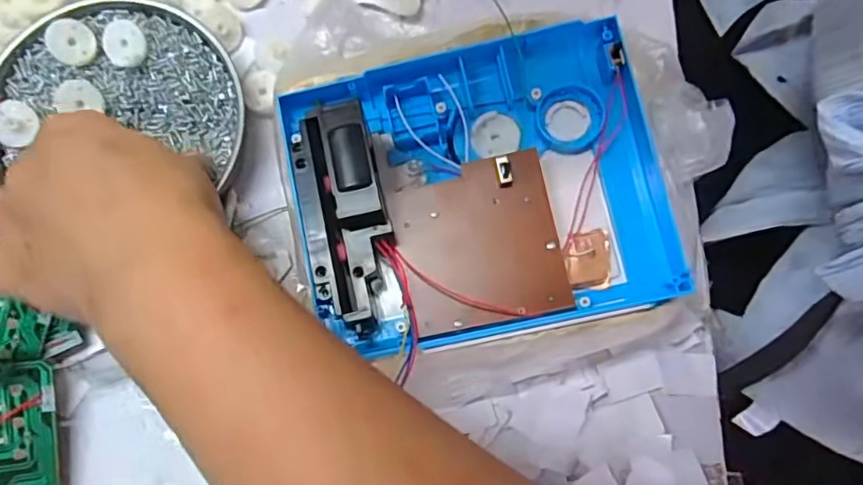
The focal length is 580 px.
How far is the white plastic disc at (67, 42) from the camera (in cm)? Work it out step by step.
Endpoints: (44, 42), (97, 42)
True size ≈ 2.8 cm
Size in pixels = 97 − 44 = 53 px
Depth = focal length × true size / size in pixels = 580 × 2.8 / 53 = 30.6 cm
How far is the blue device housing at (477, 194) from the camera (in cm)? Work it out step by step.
Endpoints: (297, 241), (659, 155)
True size ≈ 16.8 cm
Size in pixels = √((659 − 297)² + (241 − 155)²) = 372 px
Depth = focal length × true size / size in pixels = 580 × 16.8 / 372 = 26.2 cm
